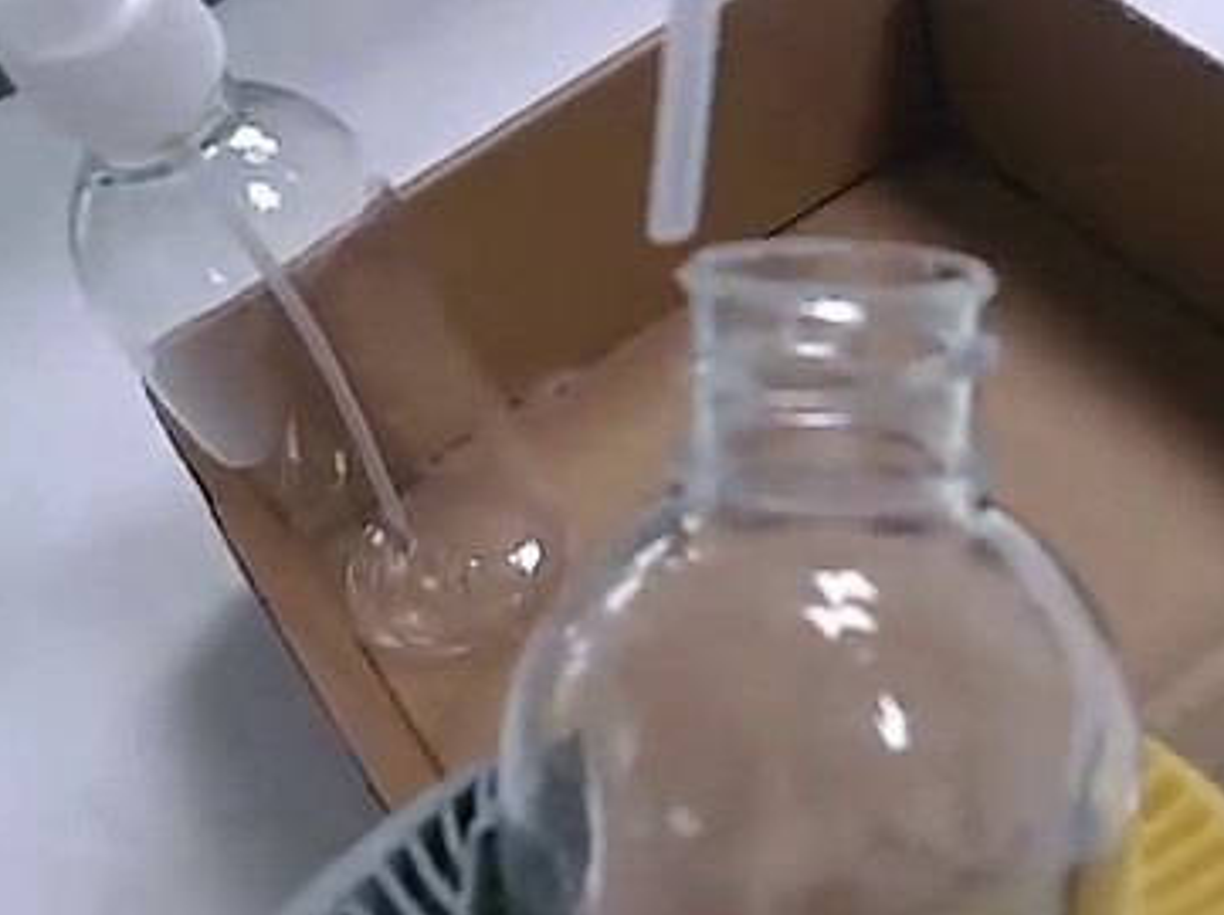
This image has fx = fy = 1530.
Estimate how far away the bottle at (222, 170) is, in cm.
19.7
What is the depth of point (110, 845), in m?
0.272
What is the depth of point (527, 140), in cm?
25.9
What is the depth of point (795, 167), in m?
0.294
